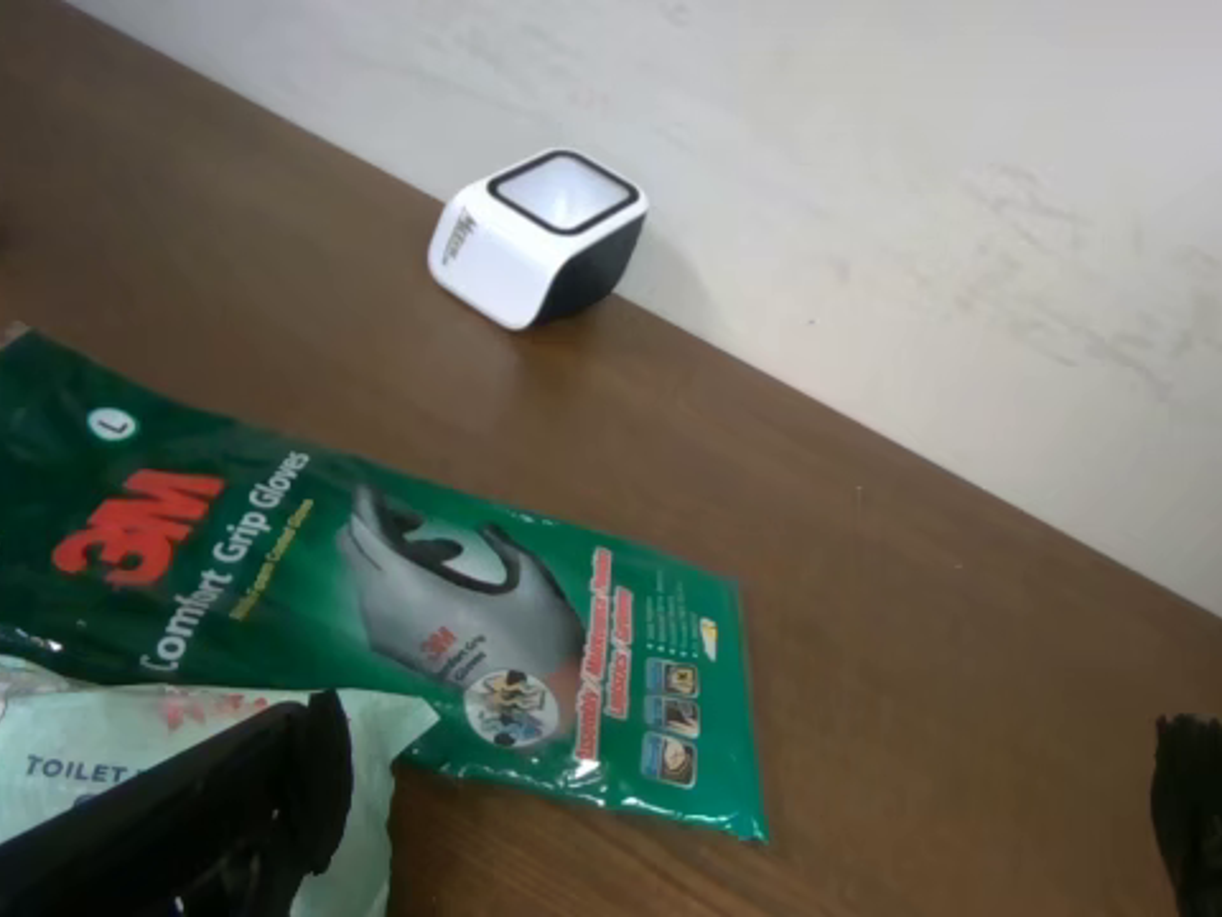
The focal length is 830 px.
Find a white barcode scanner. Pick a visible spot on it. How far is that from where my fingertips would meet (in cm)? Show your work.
Where the fingertips would meet: at (729, 759), depth ≈ 9.5 cm
White barcode scanner: at (538, 230), depth ≈ 50.8 cm
Ahead = object depth − fingertip depth = 50.8 − 9.5 = 41.3 cm
Right of the fingertips ≈ -11.8 cm
Down from the fingertips ≈ -17.3 cm
Straight-line distance = √(ahead² + right² + down²) = √(41.3² + (-11.8)² + (-17.3)²) = 46.3 cm
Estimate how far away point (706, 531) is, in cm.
43.4
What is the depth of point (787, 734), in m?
0.339
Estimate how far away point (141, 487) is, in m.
0.286
